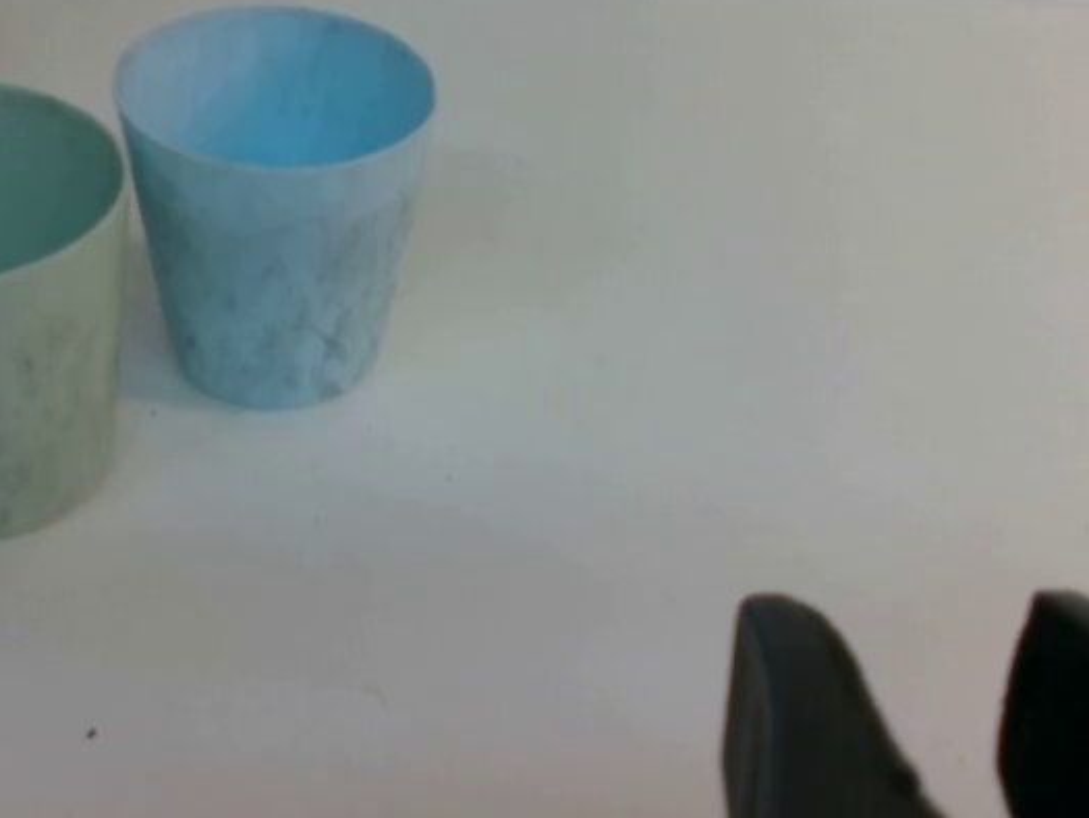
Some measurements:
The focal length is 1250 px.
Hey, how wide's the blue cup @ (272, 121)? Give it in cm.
6.9 cm
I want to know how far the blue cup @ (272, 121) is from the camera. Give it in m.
0.349 m
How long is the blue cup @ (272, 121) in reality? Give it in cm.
10.6 cm
